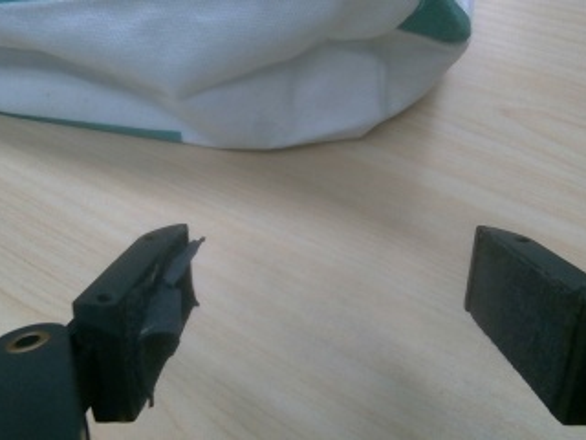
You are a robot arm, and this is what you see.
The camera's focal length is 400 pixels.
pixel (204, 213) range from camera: 168 mm
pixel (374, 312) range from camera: 143 mm
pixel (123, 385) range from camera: 65 mm
